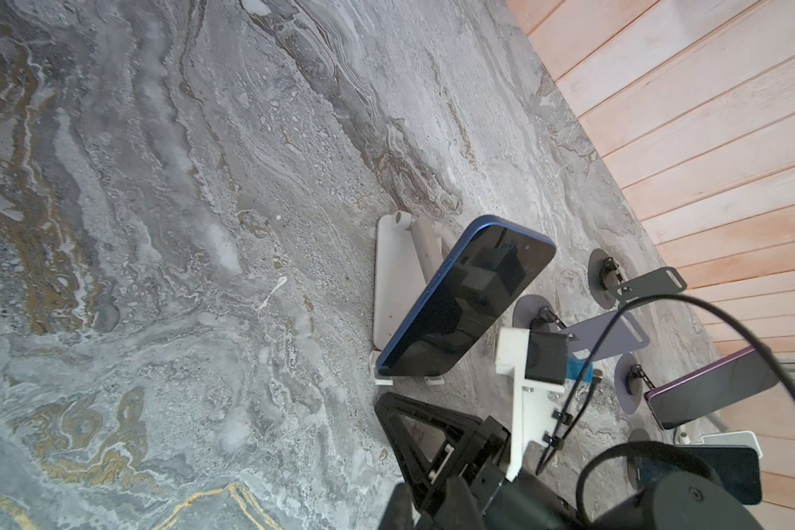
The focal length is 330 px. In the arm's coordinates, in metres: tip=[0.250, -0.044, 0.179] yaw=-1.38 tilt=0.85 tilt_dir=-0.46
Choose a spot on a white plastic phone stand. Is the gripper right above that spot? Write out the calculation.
White plastic phone stand: pixel (390, 279)
Spot straight below the gripper: (283, 425)
Error right in the picture ~ 0.078 m
Error up in the picture ~ 0.108 m
Picture right, in the arm's axes = (cos(yaw), sin(yaw)) = (cos(-1.38), sin(-1.38)) = (0.190, -0.982)
Picture up, in the arm's axes = (-sin(yaw), cos(yaw)) = (0.982, 0.190)
Move = error right * picture right + error up * picture up = 0.078 * (0.190, -0.982) + 0.108 * (0.982, 0.190) = (0.121, -0.056) m
New position = tip + move = (0.250, -0.044) + (0.121, -0.056) = (0.371, -0.100) m
Distance to move = sqrt(0.121**2 + (-0.056)**2) = 0.133 m
Lined up (within 0.02 m)? 0.133 >= 0.02, so no
